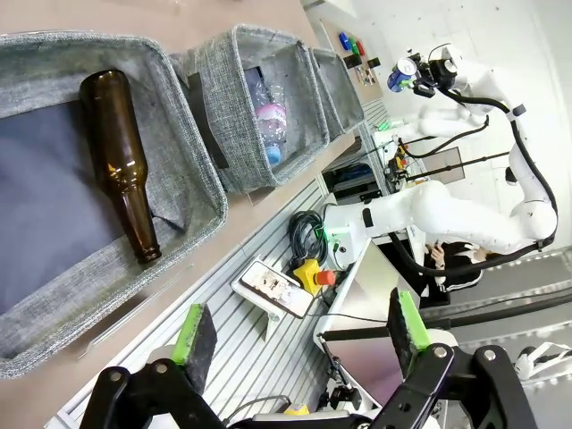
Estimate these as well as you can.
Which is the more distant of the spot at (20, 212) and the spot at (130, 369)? The spot at (130, 369).
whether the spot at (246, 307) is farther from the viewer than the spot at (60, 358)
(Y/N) Y.
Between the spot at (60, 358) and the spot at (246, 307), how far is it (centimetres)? ~45.3 cm.
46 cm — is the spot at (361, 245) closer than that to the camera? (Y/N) N.
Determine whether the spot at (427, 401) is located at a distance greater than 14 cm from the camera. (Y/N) N.
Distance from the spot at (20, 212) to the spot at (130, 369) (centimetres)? ~29.1 cm.
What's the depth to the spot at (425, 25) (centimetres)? ~265.5 cm.
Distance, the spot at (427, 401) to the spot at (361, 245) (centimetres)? ~95.0 cm.
